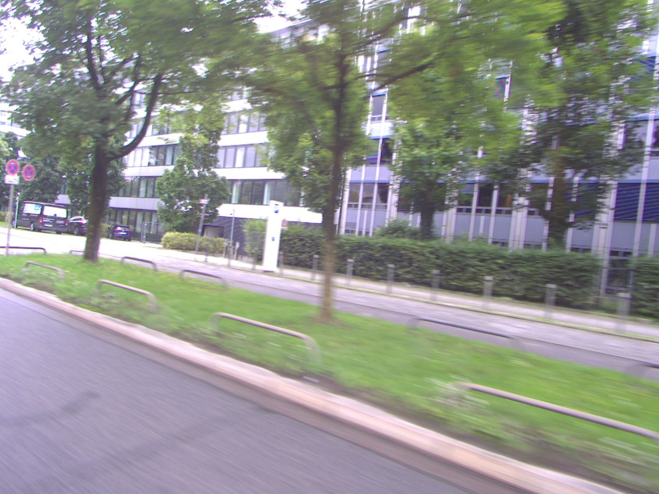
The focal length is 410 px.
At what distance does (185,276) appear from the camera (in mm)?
12620

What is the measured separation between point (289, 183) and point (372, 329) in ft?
48.4

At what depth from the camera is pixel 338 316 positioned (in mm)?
7803

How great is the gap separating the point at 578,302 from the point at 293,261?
13366 mm

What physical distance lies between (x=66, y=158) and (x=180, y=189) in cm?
1934

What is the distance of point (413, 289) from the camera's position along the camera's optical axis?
16.8 m

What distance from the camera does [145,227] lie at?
38731 mm

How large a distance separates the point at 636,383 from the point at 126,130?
12.9 metres

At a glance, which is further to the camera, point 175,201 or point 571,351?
point 175,201

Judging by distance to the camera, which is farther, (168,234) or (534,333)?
(168,234)

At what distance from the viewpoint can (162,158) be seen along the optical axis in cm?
4644

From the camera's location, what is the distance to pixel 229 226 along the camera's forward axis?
38.4m

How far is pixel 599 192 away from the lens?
16.5 metres

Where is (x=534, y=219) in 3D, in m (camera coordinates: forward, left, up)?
(23.10, -11.80, 1.51)

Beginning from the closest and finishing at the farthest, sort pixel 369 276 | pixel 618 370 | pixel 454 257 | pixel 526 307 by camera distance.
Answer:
pixel 618 370 < pixel 526 307 < pixel 454 257 < pixel 369 276

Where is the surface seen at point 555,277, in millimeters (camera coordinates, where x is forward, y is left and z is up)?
(14422, -8161, -1048)

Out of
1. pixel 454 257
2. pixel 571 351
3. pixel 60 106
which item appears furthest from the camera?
pixel 454 257

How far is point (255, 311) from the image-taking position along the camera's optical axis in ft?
25.9

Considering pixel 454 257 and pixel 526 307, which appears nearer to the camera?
pixel 526 307

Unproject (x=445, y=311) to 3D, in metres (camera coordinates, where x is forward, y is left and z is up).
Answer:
(10.45, -3.03, -1.61)

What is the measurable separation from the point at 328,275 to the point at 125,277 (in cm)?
667

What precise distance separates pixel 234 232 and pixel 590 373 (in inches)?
1226

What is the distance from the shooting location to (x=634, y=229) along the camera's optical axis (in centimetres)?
2030
